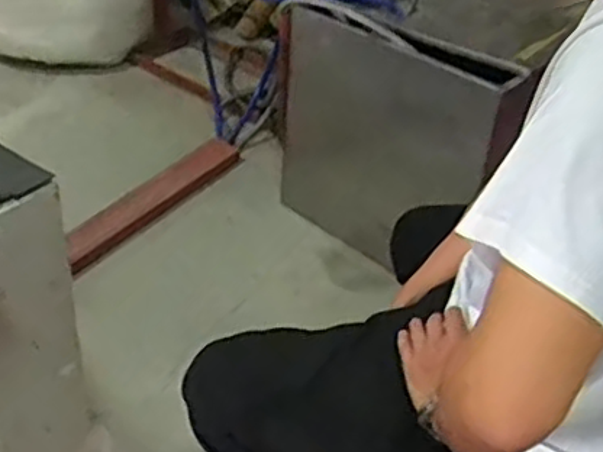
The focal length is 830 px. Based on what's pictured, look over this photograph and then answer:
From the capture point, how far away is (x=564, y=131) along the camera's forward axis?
1.982 ft

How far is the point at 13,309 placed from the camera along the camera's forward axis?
104.4 centimetres

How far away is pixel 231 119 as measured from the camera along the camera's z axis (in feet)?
8.82

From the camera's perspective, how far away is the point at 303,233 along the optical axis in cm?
213.3

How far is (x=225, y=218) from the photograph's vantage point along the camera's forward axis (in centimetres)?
218.6

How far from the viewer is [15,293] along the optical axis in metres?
1.03

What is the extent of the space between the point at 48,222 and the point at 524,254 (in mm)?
630

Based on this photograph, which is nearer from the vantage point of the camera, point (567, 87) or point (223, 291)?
point (567, 87)

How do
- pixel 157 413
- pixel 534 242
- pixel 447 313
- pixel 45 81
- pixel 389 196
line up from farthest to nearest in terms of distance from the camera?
pixel 45 81 > pixel 389 196 > pixel 157 413 > pixel 447 313 > pixel 534 242

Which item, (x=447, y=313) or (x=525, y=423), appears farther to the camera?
(x=447, y=313)

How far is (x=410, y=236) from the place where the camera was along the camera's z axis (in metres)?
1.33

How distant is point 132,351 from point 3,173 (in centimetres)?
104.1

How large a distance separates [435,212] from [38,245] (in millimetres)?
605

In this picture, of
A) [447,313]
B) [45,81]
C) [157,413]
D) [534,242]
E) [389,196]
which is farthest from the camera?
[45,81]

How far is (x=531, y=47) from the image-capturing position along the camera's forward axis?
173.0 centimetres

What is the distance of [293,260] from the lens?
6.828 ft

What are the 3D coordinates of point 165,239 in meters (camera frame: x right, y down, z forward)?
(-0.350, 0.035, 2.139)

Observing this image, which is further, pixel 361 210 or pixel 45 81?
pixel 45 81

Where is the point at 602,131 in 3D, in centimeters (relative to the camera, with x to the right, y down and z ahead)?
(20.6, -6.6, 58.4)

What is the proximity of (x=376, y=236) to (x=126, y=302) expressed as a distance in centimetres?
64.8

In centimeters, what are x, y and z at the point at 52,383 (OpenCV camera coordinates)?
(-35.4, 22.4, 117.9)

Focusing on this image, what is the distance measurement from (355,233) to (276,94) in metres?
0.59

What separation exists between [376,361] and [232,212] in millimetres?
1256
